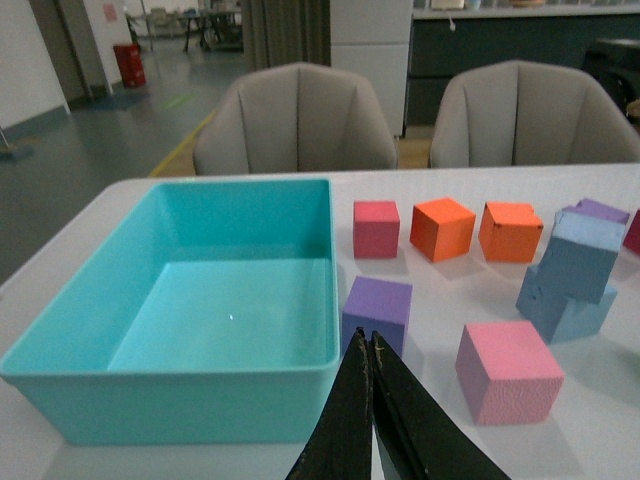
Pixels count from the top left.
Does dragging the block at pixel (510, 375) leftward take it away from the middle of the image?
no

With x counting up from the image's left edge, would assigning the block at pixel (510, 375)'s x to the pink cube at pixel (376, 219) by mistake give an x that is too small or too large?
too large

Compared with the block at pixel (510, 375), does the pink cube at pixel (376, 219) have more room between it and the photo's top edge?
no

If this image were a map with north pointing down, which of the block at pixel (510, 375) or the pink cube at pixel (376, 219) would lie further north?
the block

